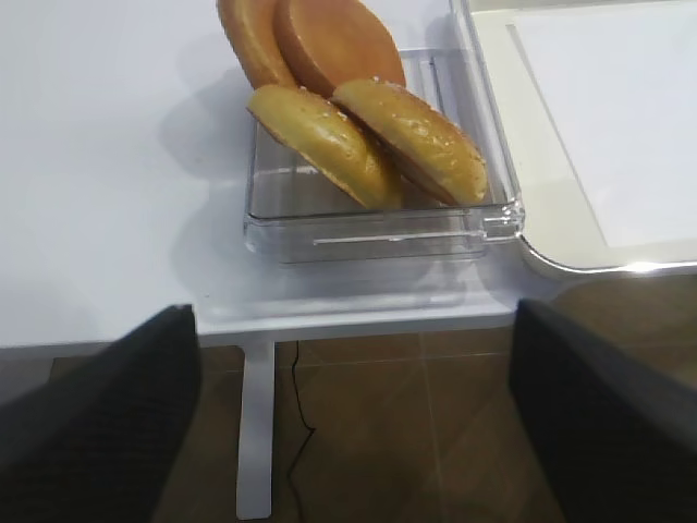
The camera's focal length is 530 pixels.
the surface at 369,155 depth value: 24.0 centimetres
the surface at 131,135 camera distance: 35.6 centimetres
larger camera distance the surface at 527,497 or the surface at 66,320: the surface at 527,497
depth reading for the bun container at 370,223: 25.1 centimetres
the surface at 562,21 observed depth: 40.2 centimetres
